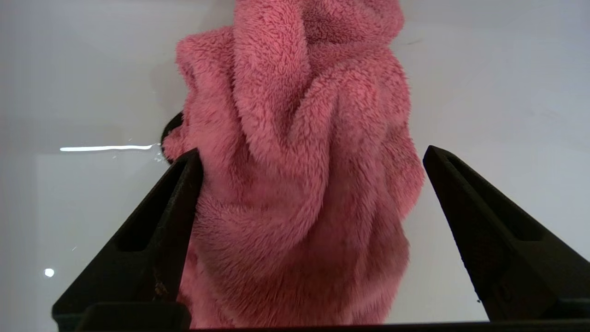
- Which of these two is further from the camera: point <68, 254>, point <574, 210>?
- Point <574, 210>.
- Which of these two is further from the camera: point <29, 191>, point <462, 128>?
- Point <462, 128>.
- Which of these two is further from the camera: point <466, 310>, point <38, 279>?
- Point <466, 310>.
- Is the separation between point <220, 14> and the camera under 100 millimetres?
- No.
